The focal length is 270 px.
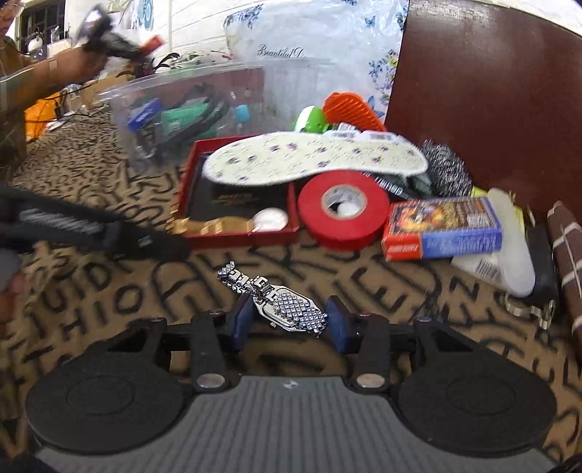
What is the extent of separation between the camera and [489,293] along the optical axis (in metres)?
0.15

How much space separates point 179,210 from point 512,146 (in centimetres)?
32.7

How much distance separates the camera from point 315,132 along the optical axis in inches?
11.66

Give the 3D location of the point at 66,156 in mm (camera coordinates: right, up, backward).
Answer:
(-464, 168, -392)

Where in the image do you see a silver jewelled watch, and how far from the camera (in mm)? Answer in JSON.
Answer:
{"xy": [287, 313], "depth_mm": 145}

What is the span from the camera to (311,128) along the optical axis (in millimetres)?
294

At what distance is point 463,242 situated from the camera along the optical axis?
157mm

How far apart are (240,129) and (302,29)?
216mm

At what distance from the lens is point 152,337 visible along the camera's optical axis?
73 mm

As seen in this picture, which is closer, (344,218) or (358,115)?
(344,218)

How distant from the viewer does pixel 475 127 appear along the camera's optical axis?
224mm

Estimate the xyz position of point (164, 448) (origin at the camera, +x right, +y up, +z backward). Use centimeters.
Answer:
(-2.3, -3.8, -3.4)

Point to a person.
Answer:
(55, 69)

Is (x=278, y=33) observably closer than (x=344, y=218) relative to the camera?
No

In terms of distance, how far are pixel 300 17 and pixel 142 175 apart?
34.9 centimetres

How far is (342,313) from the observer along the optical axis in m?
0.11

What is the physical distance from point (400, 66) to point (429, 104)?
61 mm

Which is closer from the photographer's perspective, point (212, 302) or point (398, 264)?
point (212, 302)

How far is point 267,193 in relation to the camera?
0.24 metres
